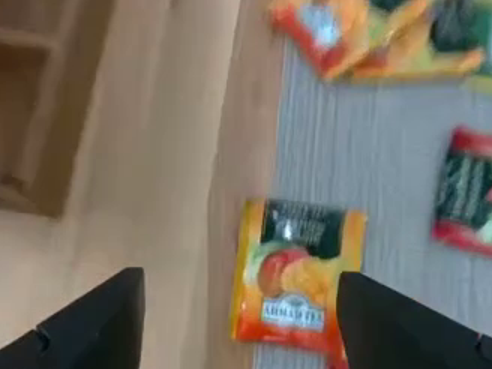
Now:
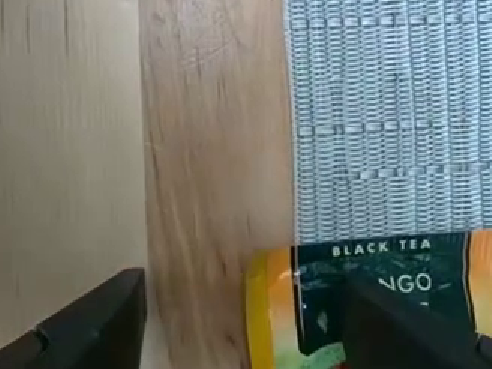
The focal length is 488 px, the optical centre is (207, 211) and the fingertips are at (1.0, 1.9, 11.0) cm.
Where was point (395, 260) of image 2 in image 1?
[309, 208]
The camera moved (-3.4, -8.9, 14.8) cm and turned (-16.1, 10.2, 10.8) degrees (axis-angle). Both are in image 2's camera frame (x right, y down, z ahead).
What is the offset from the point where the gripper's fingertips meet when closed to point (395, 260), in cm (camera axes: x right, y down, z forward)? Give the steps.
Same point in image 1: (309, 208)
Lens distortion: small
With the camera's turn undone = (309, 208) rotated by (16.1, -10.2, -10.8) degrees = (208, 57)
Parallax in y = 57 - 260 = -203 px
Pixels from centre = 57 - 211 = -154 px
Depth = (focal length · move down - pixels from centre · move ahead) / parallax = (488 · (-8.9) - (-154) · 14.8) / (-203) = (-4343.2 - (-2279.2)) / (-203) = -2064 / (-203) = 10.2 cm
Right of the camera = (x - centre x) · depth / focal length = (395 - 207) · 10.2 / 488 = 3.9 cm
Down from the camera = (y - centre y) · depth / focal length = (260 - 211) · 10.2 / 488 = 1.0 cm
Offset = (right, down, depth) - fingertips = (3.9, 1.0, 10.2) - (1.0, 1.9, 11.0) = (2.9, -0.9, -0.8) cm
Between the fingers? maybe
